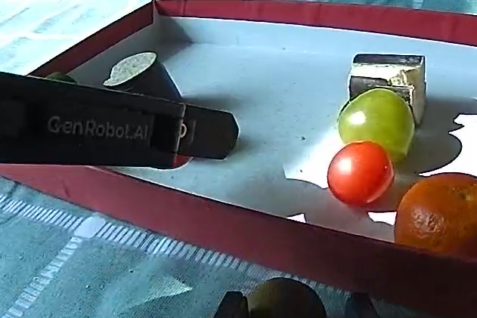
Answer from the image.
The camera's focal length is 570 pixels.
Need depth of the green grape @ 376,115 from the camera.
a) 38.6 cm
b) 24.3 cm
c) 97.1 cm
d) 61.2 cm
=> b
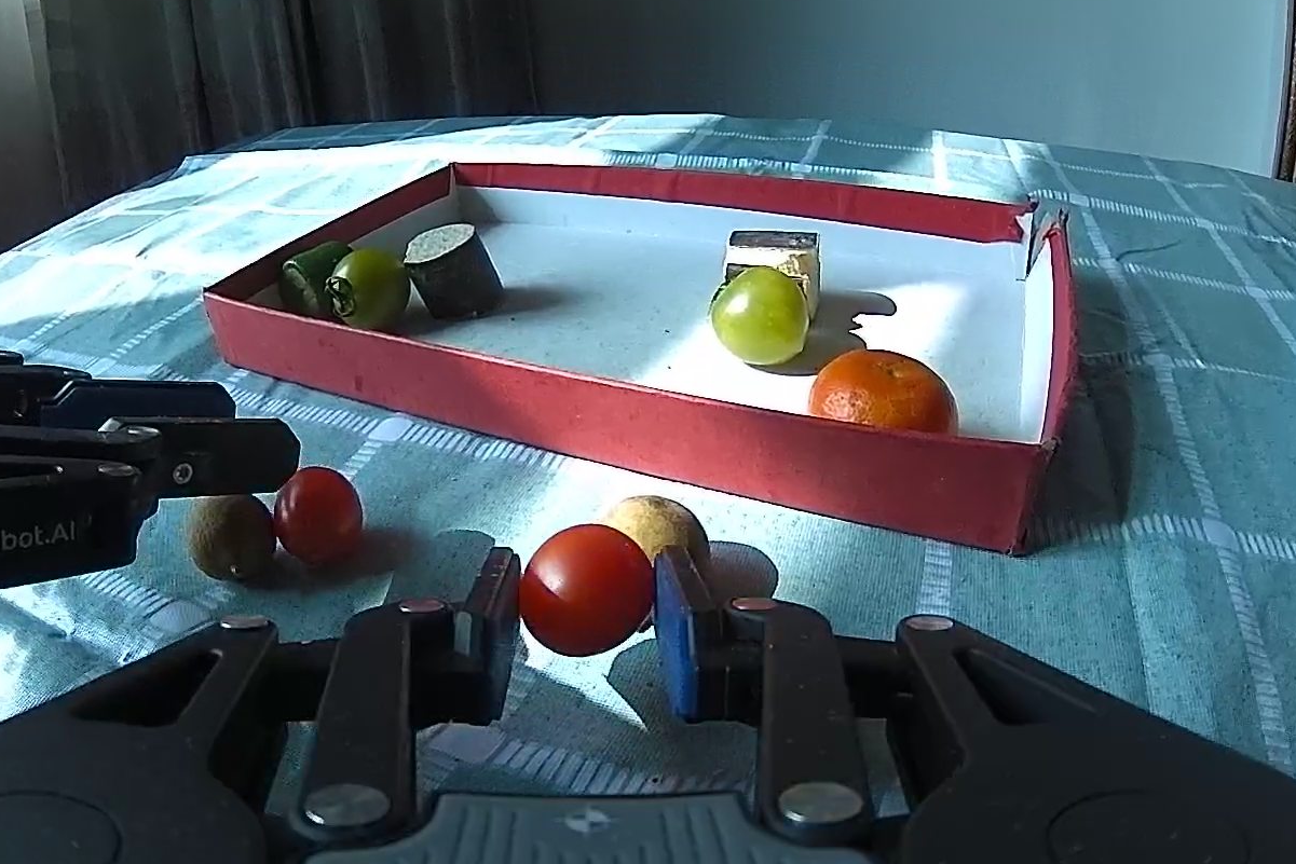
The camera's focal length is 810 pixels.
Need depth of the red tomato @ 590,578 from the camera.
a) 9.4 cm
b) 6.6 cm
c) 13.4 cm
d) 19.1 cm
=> c
